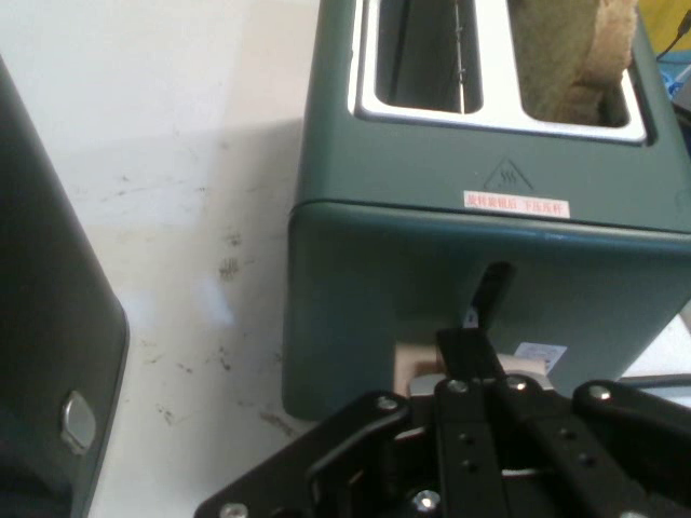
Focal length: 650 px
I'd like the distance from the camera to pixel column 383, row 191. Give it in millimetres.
roughly 189 mm
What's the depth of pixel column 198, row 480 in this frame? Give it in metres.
roughly 0.290 m
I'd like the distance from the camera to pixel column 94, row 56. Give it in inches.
roughly 17.8 in
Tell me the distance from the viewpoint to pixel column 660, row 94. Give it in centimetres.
roughly 22.7 cm
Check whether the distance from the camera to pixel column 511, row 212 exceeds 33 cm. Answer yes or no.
no
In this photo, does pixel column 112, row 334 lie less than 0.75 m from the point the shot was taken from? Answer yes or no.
yes
